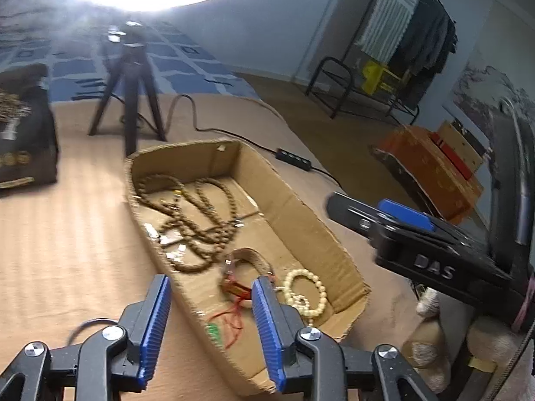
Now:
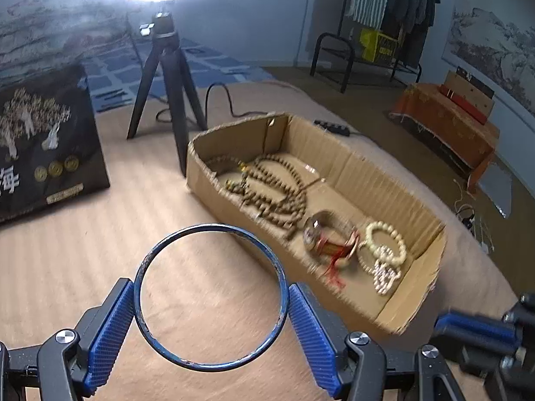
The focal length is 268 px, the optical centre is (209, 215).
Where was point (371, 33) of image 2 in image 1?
[376, 66]
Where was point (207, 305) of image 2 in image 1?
[109, 315]
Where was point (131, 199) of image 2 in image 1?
[70, 199]
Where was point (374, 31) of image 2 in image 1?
[380, 65]
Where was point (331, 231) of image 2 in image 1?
[250, 269]
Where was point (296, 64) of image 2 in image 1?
[293, 80]
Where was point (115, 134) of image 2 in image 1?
[78, 127]
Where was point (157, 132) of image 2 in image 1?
[116, 133]
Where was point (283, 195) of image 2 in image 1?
[211, 224]
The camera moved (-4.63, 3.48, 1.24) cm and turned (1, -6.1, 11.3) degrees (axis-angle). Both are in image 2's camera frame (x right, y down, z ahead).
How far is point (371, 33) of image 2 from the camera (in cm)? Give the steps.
In image 1: (376, 66)
Lens distortion: too large to triangulate
Depth by eye ≈ 144.6 cm
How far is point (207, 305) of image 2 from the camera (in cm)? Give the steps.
In image 1: (109, 315)
Lens distortion: too large to triangulate
Depth by eye ≈ 21.8 cm
